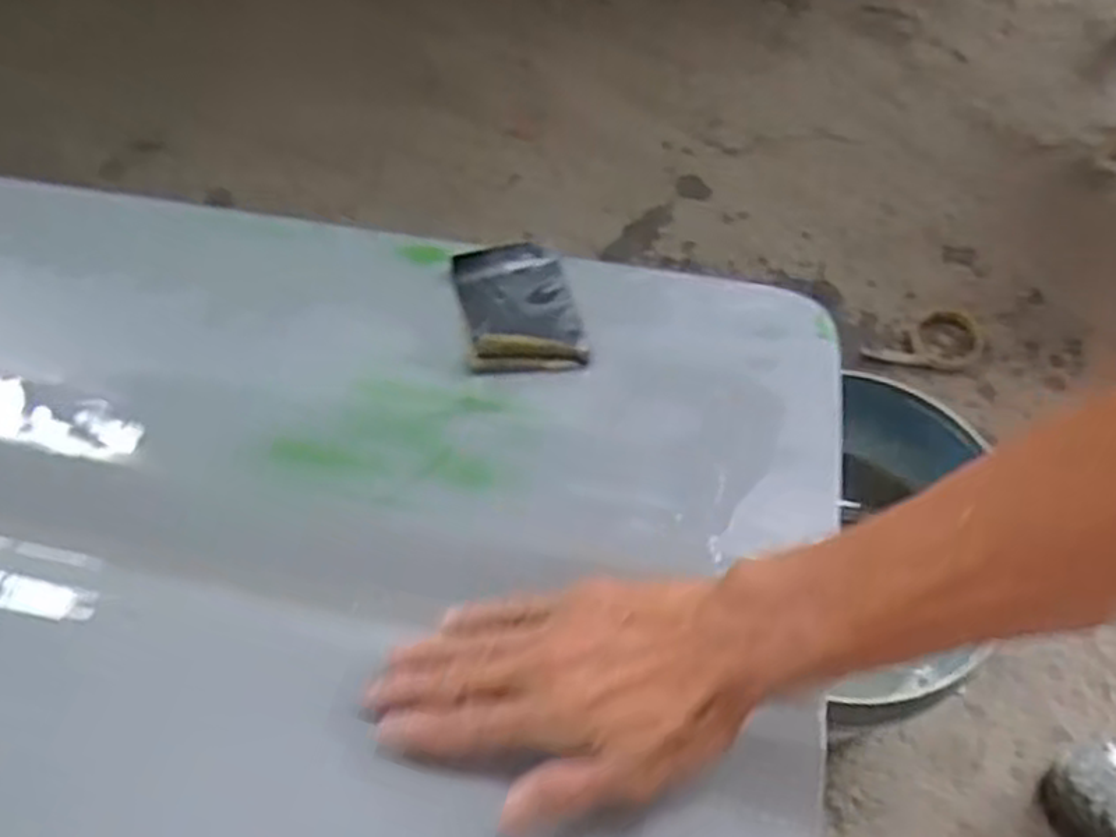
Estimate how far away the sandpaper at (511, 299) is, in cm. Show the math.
Endpoints: (509, 243), (534, 370)
Actual size ≈ 7.9 cm
Apparent size = √((534 - 509)² + (370 - 243)²) = 129 px
Focal length ≈ 1000 px
Depth = focal length · actual size / apparent size = 1000 · 7.9 / 129 = 61.2 cm
